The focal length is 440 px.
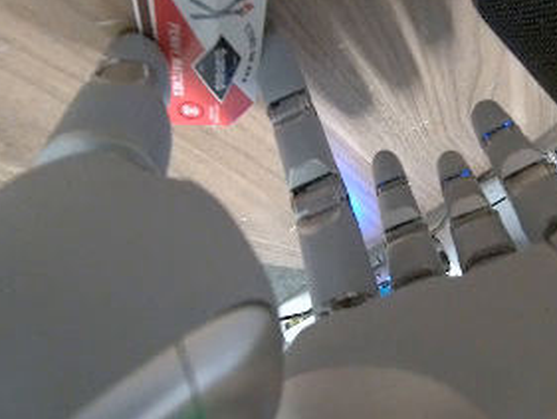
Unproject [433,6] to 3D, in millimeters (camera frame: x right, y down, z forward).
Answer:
(68, -82, 178)

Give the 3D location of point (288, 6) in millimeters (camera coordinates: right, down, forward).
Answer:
(4, -64, 149)

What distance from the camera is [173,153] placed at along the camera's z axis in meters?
0.187

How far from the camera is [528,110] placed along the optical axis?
32.2 centimetres

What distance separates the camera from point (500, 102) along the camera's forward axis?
0.944 feet

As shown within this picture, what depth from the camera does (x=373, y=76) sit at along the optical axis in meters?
0.201

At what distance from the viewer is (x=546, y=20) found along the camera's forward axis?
145 millimetres

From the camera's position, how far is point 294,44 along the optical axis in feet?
0.538

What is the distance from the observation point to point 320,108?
20.3cm

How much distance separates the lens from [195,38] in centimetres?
12.0

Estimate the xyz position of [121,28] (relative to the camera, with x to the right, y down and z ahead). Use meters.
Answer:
(-0.044, -0.048, 0.133)

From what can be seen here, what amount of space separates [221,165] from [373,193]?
0.470ft

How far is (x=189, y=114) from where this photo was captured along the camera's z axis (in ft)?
0.458
